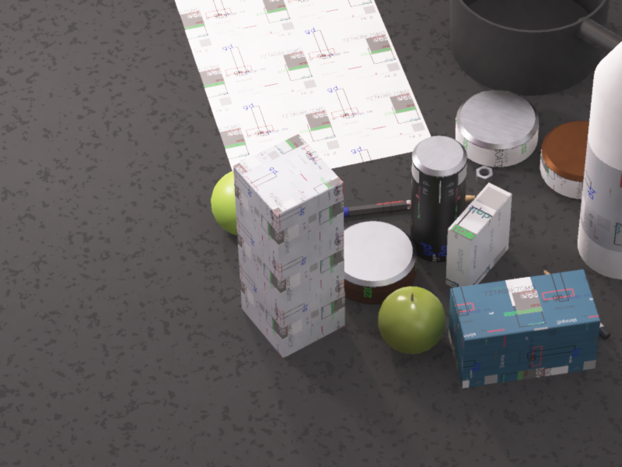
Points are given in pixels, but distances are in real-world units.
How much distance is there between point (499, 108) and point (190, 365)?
436mm

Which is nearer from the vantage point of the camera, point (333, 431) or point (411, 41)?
point (333, 431)

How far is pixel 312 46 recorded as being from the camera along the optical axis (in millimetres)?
2577

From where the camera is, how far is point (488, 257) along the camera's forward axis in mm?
2343

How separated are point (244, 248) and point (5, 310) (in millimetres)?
260

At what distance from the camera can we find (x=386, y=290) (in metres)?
2.319

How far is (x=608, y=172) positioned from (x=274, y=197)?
328 mm

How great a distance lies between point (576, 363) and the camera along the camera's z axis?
2268mm

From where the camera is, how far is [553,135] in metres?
2.435

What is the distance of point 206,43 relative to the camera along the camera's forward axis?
2584mm

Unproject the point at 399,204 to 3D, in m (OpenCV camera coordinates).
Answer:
(0.089, -0.029, 2.412)

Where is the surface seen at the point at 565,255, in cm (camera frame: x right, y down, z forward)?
(25.3, 2.2, 237.5)

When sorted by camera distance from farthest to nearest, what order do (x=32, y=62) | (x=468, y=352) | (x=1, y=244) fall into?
(x=32, y=62)
(x=1, y=244)
(x=468, y=352)

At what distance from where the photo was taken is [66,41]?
2.590m

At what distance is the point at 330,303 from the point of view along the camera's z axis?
2281 millimetres

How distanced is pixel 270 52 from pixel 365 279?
0.364m

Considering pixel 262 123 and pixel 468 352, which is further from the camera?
pixel 262 123

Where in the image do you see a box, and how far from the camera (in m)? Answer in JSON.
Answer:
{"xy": [291, 244], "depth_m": 2.182}
